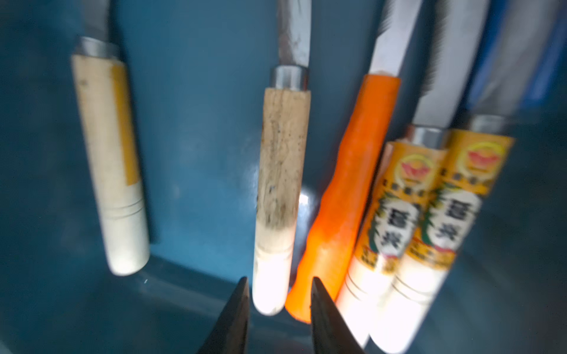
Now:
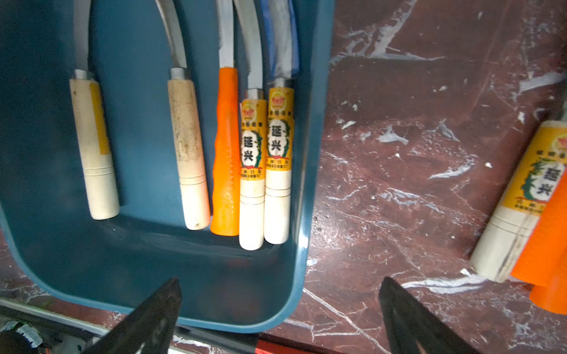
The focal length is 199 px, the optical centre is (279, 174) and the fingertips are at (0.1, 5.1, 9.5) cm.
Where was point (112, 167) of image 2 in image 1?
[142, 199]
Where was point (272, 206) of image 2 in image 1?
[400, 310]
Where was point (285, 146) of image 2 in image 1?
[466, 235]
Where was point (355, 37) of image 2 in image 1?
out of view
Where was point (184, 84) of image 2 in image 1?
[302, 100]
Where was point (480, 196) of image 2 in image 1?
out of view
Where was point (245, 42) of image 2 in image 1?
[439, 28]
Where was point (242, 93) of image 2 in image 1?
[398, 125]
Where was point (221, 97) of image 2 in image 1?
[357, 127]
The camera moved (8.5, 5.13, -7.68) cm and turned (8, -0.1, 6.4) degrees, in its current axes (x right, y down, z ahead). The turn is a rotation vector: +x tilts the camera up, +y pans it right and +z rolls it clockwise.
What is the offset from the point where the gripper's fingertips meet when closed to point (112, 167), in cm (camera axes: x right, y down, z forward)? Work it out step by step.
Same point in image 1: (142, 199)
Lens distortion: small
With the camera's turn undone = (142, 199) rotated by (-8, 0.1, -6.4) degrees = (143, 244)
Disparity in y = 244 − 167 = 77 px
Pixels from centre = 244 − 174 = 70 px
Depth = (focal length × move down − pixels from centre × move ahead) / disparity = (199 × 5.13 − 70 × (-7.68)) / 77 = (1020.87 − (-537.6)) / 77 = 1558.47 / 77 = 20.2 cm
Right of the camera = (x − centre x) × depth / focal length = (112 − 279) × 20.2 / 199 = -17.0 cm
Down from the camera = (y − centre y) × depth / focal length = (167 − 174) × 20.2 / 199 = -0.7 cm
Offset = (right, down, depth) − fingertips = (-17.0, -0.7, 20.2) − (0.1, 5.1, 9.5) = (-17.1, -5.8, 10.7) cm
Would the fingertips close on that exact spot? no
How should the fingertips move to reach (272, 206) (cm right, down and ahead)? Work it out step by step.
Same point in image 1: (400, 310)
Lens distortion: small
With the camera's turn undone = (400, 310) rotated by (-8, 0.1, -6.4) degrees = (432, 339)
Disparity in x = 432 − 272 = 160 px
Pixels from centre = 432 − 279 = 153 px
Depth = (focal length × move right − pixels from centre × move ahead) / disparity = (199 × 8.5 − 153 × (-7.68)) / 160 = (1691.5 − (-1175.04)) / 160 = 2866.54 / 160 = 17.9 cm
Right of the camera ≈ -0.6 cm
Down from the camera ≈ 2.7 cm
Offset = (right, down, depth) − fingertips = (-0.6, 2.7, 17.9) − (0.1, 5.1, 9.5) = (-0.7, -2.4, 8.4) cm
Would the fingertips close on that exact spot? no
